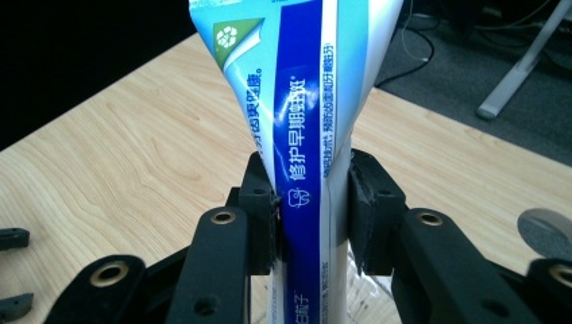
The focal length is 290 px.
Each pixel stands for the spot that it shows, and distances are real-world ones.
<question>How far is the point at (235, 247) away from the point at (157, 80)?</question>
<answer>17.3 in</answer>
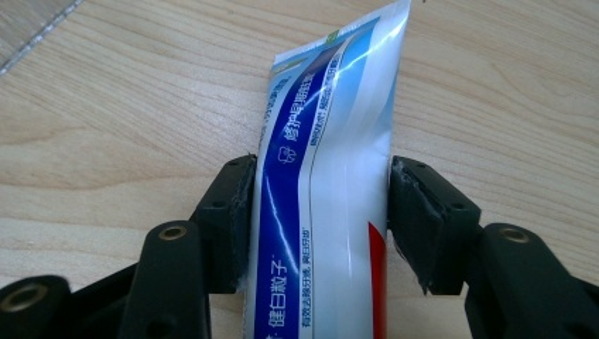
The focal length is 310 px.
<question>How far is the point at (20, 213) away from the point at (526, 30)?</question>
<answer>9.2 in</answer>
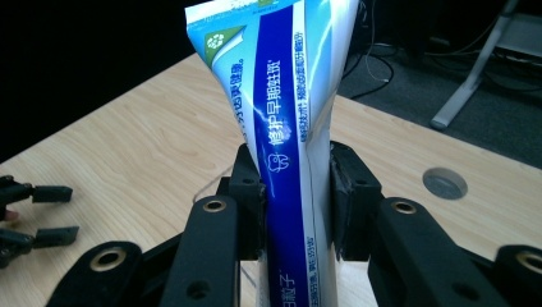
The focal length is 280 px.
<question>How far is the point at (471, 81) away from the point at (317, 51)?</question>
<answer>66.2 in</answer>
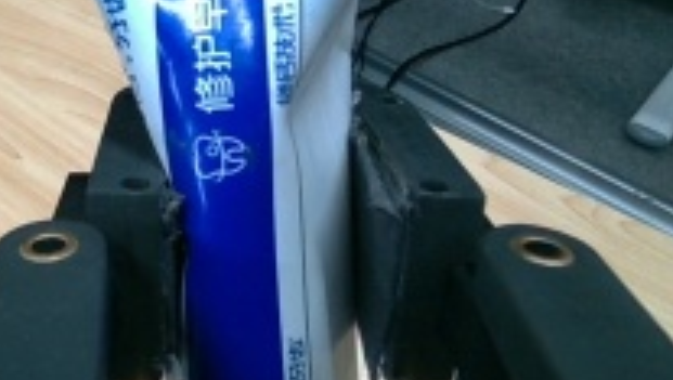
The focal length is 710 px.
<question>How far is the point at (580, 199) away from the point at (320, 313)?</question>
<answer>14.3 in</answer>
